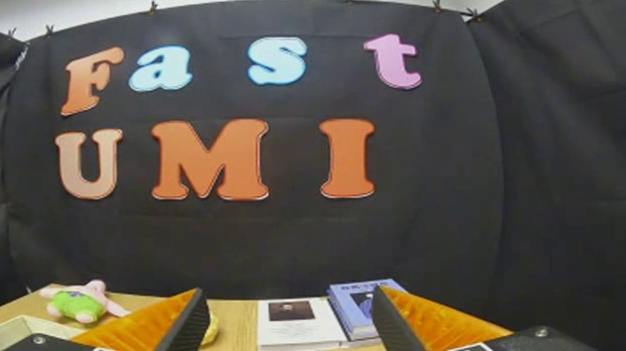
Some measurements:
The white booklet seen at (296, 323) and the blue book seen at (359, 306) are 155 millimeters apart.
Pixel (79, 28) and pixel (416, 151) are 1417 millimeters apart.
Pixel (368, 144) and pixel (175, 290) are 827 millimeters apart.
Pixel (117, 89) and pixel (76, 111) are 187 millimeters apart.
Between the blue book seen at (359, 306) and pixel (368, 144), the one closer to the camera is the blue book seen at (359, 306).
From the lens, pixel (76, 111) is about 911 millimeters away.
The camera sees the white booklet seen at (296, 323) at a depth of 682 millimeters.
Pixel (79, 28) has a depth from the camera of 931 millimeters.
